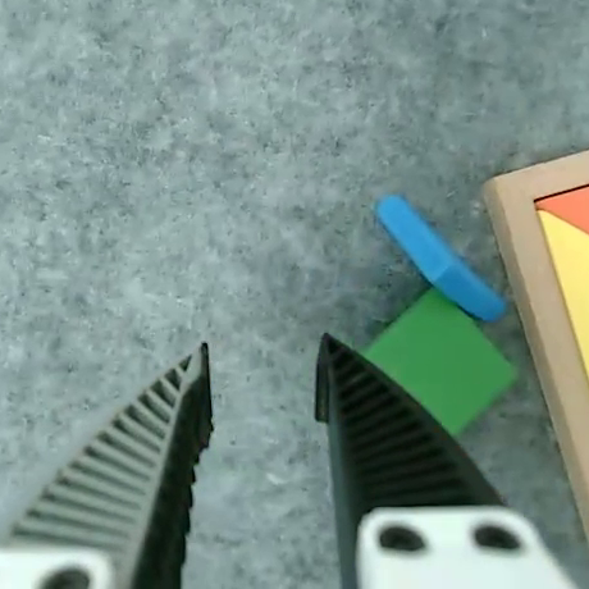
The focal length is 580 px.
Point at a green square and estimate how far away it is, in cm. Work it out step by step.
Location: (433, 351)
Opposite edges: (398, 317), (486, 406)
Apparent size = √((486 - 398)² + (406 - 317)²) = 125 px
Physical size ≈ 3.6 cm
Distance = focal length · physical size / apparent size = 580 · 3.6 / 125 = 16.7 cm
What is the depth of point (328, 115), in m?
0.181
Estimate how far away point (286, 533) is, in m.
0.175
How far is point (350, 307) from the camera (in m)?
0.178
